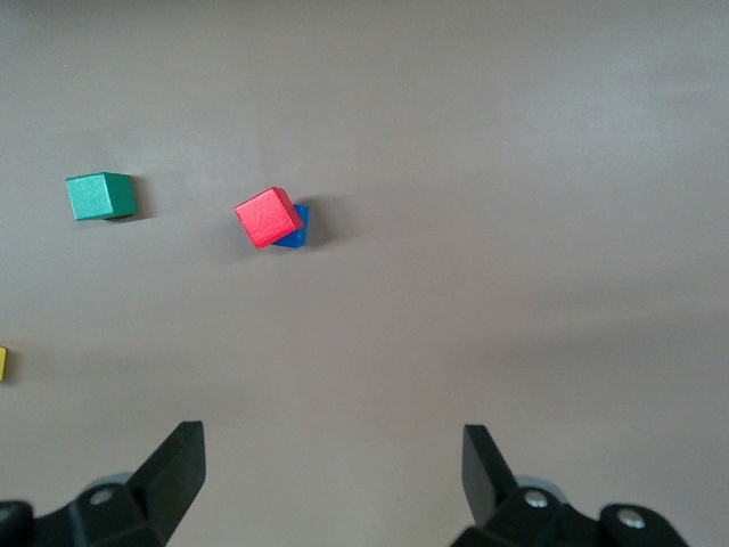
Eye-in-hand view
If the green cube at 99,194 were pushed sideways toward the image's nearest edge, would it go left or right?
left
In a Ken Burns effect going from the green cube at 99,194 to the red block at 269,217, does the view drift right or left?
right
